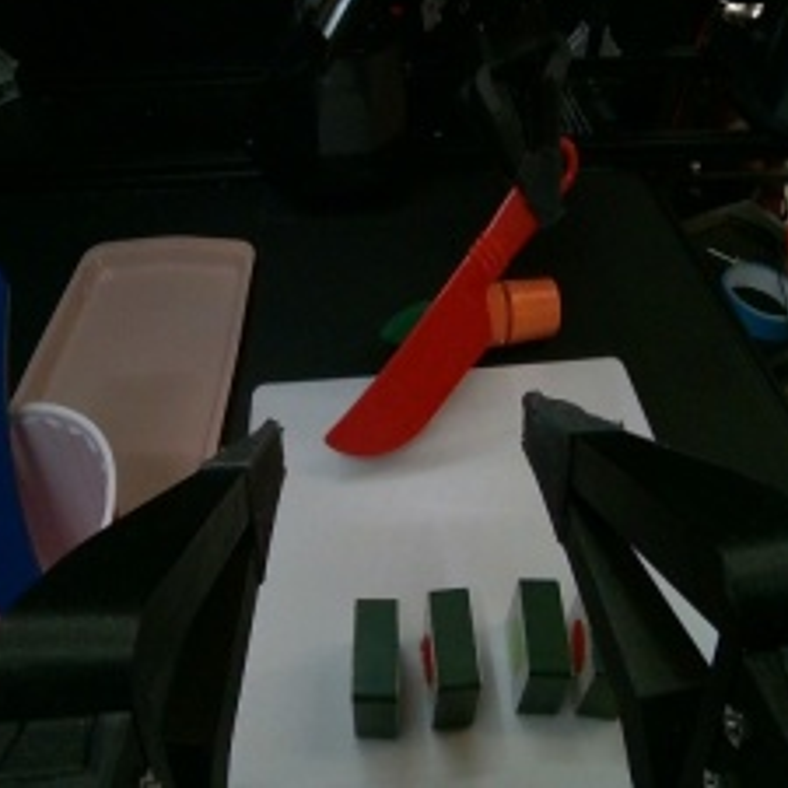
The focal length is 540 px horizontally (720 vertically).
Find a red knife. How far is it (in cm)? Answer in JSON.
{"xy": [453, 334], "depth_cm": 33.4}
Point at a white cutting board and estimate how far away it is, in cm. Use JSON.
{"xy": [464, 502], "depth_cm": 31.8}
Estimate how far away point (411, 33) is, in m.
0.504
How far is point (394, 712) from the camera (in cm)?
23.1
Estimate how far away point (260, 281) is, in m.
0.433
